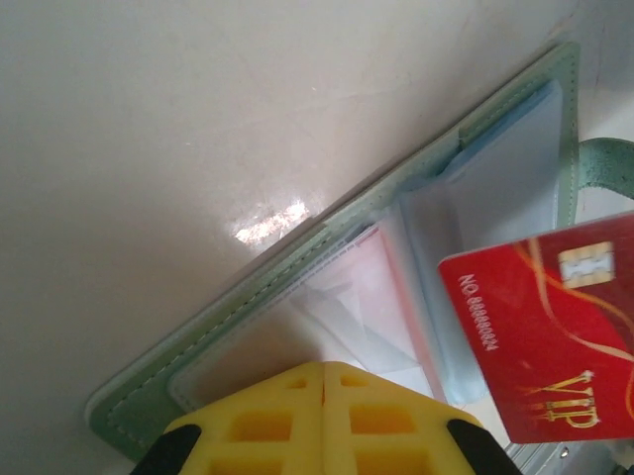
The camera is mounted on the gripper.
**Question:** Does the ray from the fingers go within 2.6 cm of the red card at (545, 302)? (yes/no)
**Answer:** no

